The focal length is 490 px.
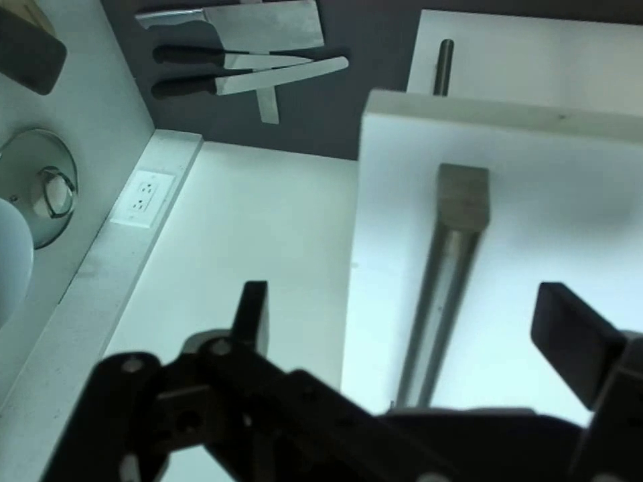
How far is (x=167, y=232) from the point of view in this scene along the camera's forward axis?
0.877 m

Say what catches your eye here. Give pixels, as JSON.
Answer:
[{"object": "handle", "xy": [443, 294]}]

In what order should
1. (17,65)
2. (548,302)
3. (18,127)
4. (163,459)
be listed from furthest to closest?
(18,127) > (17,65) > (548,302) > (163,459)

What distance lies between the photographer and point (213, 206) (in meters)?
0.905

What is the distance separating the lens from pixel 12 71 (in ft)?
1.840

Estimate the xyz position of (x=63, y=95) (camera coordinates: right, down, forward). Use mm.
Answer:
(-380, -214, 712)

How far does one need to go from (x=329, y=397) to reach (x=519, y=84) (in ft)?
1.937

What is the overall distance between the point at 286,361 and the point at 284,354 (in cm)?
1.2

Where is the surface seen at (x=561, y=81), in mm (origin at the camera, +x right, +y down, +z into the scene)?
(283, -189, 592)

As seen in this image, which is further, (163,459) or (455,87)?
(455,87)

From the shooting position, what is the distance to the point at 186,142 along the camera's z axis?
97.1 centimetres

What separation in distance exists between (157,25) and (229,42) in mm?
119

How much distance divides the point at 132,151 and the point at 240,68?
27.8 cm

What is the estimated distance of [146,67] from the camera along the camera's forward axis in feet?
2.807

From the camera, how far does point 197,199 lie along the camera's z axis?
0.915 meters

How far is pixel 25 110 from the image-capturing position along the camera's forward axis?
648 mm

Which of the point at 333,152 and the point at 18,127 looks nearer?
the point at 18,127

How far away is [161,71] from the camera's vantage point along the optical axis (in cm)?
85.4
